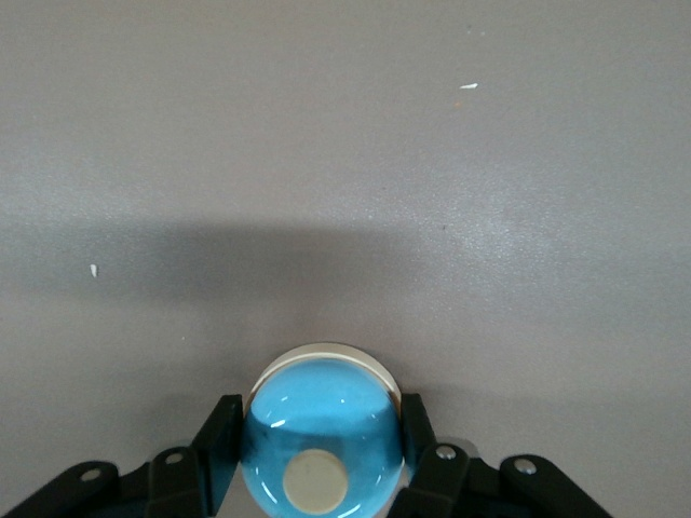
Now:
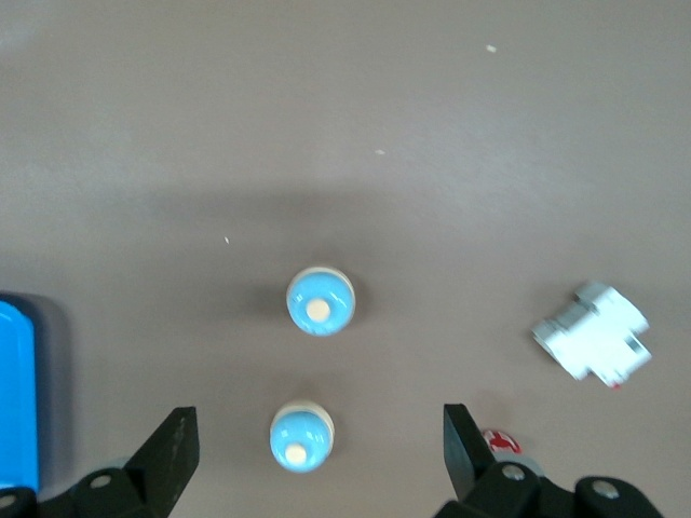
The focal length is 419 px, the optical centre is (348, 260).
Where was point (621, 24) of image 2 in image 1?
out of view
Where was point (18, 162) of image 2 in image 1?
out of view
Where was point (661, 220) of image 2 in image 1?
out of view
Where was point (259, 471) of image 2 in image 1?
out of view
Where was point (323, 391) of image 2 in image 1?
out of view
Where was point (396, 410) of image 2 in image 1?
out of view
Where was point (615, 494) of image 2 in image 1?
on the gripper
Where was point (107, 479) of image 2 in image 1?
on the gripper
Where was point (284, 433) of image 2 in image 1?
out of view
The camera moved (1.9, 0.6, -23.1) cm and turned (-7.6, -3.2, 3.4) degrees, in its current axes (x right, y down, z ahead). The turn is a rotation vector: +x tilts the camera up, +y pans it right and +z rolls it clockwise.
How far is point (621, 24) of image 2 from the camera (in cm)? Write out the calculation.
Match in image 1: out of view, so can't triangulate
Depth by eye ≈ 34.4 cm
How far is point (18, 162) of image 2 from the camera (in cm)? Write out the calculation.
Match in image 1: out of view, so can't triangulate
Depth by eye ≈ 40.6 cm
